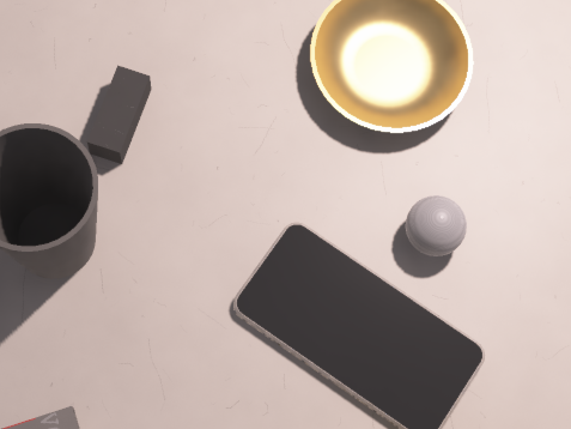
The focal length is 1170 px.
I'd like the distance from the camera to the cup located at (35,198).
A) 0.76 m
B) 1.23 m
C) 0.46 m
Answer:
A)
how far away is the phone located at (359,331) from the camera in this shot
A) 0.76 m
B) 0.32 m
C) 0.49 m
D) 1.16 m
Answer:
A)
Depth to the ball located at (436,225), please.
A) 0.75 m
B) 0.36 m
Answer:
A)
In this picture, how far from the camera is the block located at (119,114)?
A) 1.58 m
B) 0.77 m
C) 3.22 m
D) 0.38 m
Answer:
B)
From the camera, how far is point (432,1)?
A) 1.77 m
B) 0.37 m
C) 3.85 m
D) 0.81 m
Answer:
D)
Tell me the distance from the camera to point (301,260).
A) 0.77 m
B) 1.55 m
C) 0.54 m
D) 1.09 m
Answer:
A)
